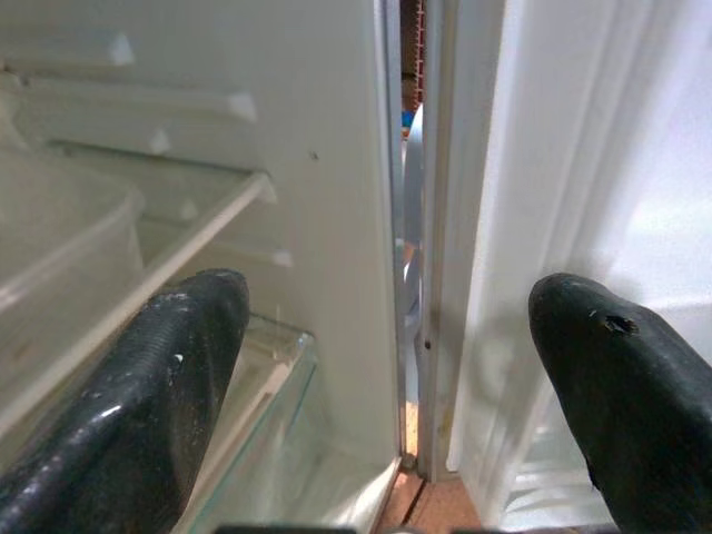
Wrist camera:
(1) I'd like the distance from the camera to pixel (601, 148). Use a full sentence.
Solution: From the lens, pixel (601, 148) is about 20.9 cm away.
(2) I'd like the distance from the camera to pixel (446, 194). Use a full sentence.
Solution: From the lens, pixel (446, 194) is about 25.8 cm away.
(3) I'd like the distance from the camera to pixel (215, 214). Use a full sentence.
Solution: From the lens, pixel (215, 214) is about 32.4 cm away.
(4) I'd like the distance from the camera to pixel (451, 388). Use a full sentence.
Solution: From the lens, pixel (451, 388) is about 39.5 cm away.
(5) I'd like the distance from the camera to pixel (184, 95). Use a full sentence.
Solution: From the lens, pixel (184, 95) is about 28.4 cm away.
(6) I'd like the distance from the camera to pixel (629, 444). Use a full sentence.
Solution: From the lens, pixel (629, 444) is about 6.8 cm away.
